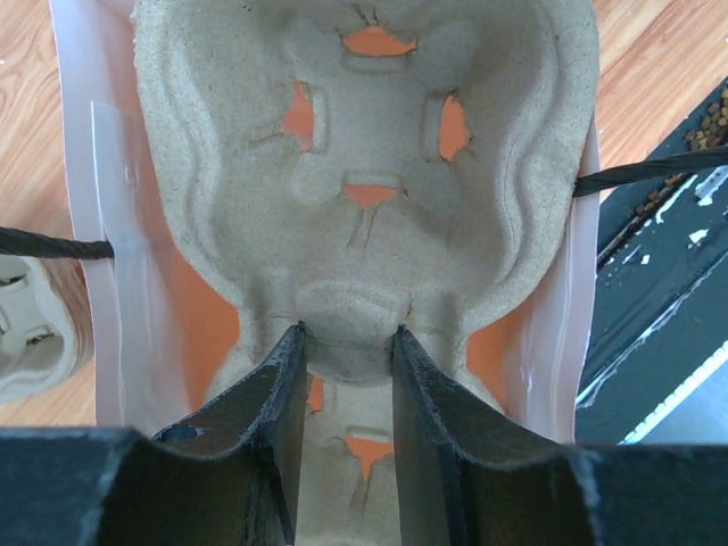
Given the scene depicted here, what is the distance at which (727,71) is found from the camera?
1.200ft

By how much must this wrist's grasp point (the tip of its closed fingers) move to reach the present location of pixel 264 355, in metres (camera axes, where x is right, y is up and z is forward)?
(-0.027, -0.007, 0.002)

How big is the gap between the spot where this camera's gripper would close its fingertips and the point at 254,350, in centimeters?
3.0

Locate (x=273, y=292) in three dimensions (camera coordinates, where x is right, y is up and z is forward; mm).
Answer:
(-27, -6, 147)

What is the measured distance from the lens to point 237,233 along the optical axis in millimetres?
144

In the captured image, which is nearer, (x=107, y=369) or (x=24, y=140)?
(x=107, y=369)

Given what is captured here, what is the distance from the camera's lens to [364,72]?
0.468ft

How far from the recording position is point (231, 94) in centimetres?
12.9

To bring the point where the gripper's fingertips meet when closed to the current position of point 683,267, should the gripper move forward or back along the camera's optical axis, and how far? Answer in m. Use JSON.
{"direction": "forward", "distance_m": 0.237}

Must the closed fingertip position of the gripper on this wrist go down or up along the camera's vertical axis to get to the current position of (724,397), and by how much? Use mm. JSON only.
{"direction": "down", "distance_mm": 83}

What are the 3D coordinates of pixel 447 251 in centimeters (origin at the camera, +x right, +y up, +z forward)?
(2.4, 0.6, 14.3)

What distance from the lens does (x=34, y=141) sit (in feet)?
1.186

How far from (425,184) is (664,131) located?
0.309 metres

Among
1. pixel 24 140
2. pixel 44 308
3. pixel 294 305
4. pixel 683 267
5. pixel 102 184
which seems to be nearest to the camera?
pixel 102 184

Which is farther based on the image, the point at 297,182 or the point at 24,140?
the point at 24,140

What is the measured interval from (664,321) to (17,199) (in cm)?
51.0

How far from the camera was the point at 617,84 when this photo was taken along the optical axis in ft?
1.199

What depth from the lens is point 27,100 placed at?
0.357 metres

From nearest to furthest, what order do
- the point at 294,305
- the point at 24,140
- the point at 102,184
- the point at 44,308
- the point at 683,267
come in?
the point at 102,184, the point at 294,305, the point at 44,308, the point at 24,140, the point at 683,267

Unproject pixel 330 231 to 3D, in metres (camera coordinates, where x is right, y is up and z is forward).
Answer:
(-0.011, 0.013, 0.154)

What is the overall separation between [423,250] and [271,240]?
46 mm

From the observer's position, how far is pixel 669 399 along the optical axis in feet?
1.311

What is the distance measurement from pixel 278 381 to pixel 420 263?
62 mm

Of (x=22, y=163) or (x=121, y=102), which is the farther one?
(x=22, y=163)

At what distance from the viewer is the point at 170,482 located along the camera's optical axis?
0.124 feet

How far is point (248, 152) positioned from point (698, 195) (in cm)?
37.9

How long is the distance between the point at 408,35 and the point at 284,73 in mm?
37
